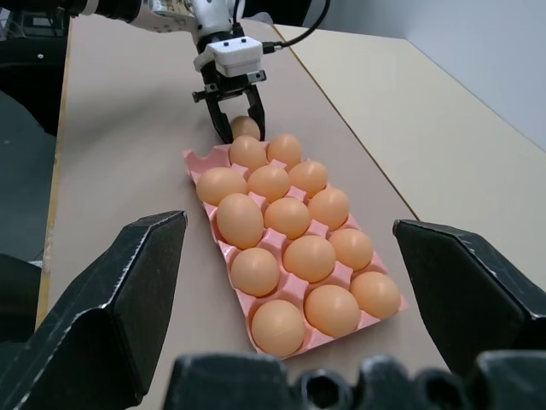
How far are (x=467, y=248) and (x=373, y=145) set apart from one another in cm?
43.9

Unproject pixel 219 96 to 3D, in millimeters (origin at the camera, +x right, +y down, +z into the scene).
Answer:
(-56, -123, 391)

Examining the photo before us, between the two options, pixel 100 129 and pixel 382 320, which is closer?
pixel 382 320

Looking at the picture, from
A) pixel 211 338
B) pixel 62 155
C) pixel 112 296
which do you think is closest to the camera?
pixel 112 296

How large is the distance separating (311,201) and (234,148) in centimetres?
10.2

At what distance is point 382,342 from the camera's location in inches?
11.12

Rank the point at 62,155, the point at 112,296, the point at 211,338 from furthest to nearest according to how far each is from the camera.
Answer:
the point at 62,155, the point at 211,338, the point at 112,296

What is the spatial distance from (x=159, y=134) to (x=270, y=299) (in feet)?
0.845

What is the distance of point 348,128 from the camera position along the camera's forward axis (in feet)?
1.659

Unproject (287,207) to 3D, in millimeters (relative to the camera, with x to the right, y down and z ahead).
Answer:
(17, 4, 305)

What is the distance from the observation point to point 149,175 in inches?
14.18

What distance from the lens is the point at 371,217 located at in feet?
1.265

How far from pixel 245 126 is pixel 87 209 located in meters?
0.193

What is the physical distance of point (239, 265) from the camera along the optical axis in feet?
0.855

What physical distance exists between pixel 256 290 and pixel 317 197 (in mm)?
119

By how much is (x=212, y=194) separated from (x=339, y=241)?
122 mm

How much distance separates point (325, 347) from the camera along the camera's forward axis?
0.269 m

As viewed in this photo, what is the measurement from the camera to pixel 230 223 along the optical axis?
0.283 metres

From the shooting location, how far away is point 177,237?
0.095m

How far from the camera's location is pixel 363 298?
0.893ft

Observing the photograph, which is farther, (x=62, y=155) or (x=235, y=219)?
(x=62, y=155)

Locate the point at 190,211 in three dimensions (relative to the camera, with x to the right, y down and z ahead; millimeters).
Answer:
(-78, 8, 340)
